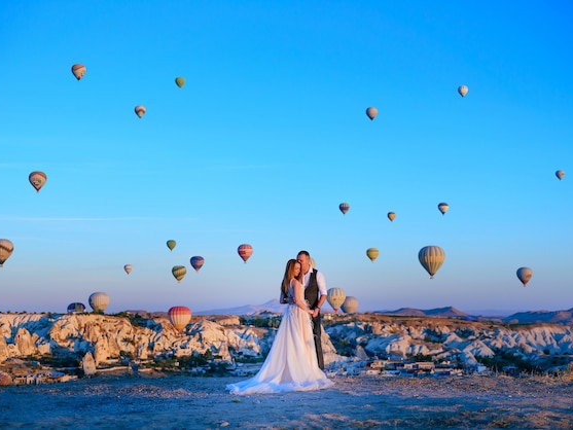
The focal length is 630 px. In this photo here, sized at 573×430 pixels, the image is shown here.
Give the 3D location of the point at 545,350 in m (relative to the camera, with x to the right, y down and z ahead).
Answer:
(26.85, 14.02, 65.87)

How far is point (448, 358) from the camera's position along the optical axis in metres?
45.1

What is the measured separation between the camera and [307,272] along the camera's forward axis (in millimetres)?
14020

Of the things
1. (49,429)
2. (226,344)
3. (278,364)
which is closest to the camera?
(49,429)

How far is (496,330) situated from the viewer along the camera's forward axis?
7767 centimetres

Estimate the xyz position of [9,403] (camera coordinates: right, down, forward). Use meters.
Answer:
(-5.23, 3.57, 11.93)

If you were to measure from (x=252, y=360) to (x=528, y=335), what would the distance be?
46663 mm

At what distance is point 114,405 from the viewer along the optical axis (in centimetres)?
1141

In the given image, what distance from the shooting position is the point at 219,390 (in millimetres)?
13518

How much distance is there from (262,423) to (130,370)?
16685 mm

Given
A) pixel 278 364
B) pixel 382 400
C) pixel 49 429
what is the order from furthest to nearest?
pixel 278 364
pixel 382 400
pixel 49 429

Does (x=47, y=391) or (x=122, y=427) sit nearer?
(x=122, y=427)

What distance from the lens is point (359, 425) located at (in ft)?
29.0

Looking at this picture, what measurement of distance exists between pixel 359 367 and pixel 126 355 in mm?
21172

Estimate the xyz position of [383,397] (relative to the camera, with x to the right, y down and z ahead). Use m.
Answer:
(1.78, 3.36, 11.66)

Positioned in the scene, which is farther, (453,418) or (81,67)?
(81,67)

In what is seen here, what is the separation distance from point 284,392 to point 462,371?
1062cm

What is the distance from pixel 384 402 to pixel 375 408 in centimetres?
77

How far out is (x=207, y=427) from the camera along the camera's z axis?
8.83 meters

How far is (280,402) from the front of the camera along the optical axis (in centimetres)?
1114

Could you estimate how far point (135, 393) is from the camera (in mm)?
13089

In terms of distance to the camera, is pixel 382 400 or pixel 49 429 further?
pixel 382 400

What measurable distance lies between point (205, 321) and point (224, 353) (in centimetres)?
1179
